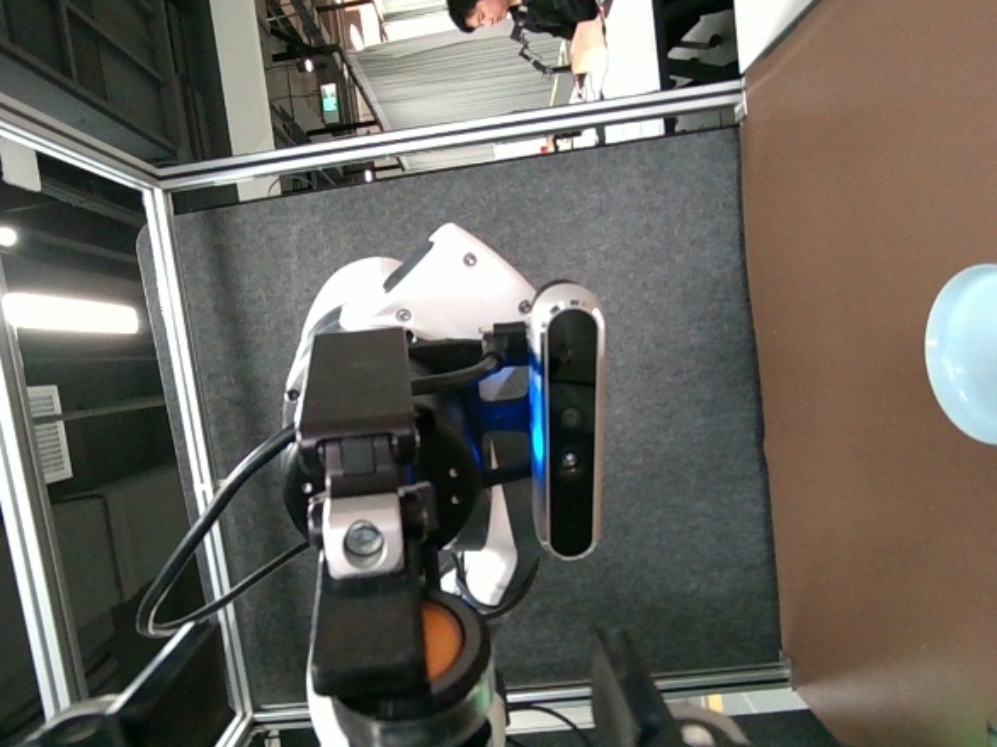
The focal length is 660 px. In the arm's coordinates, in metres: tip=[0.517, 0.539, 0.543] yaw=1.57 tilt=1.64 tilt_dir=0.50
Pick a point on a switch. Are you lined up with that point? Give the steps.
Switch: at (444, 637)
Spot straight below the gripper: (417, 644)
Error right in the picture ~ 0.016 m
Error up in the picture ~ -0.012 m
Picture right, in the arm's axes = (cos(yaw), sin(yaw)) = (cos(1.57), sin(1.57)) = (0.001, 1.000)
Picture up, in the arm's axes = (-sin(yaw), cos(yaw)) = (-1.000, 0.001)
Move = error right * picture right + error up * picture up = 0.016 * (0.001, 1.000) + (-0.012) * (-1.000, 0.001) = (0.012, 0.016) m
Goal = tip + move = (0.517, 0.539) + (0.012, 0.016) = (0.529, 0.555) m
Distance to move = sqrt(0.012**2 + 0.016**2) = 0.02000 m
Lined up (within 0.02 m)? 0.02000 >= 0.02, so no
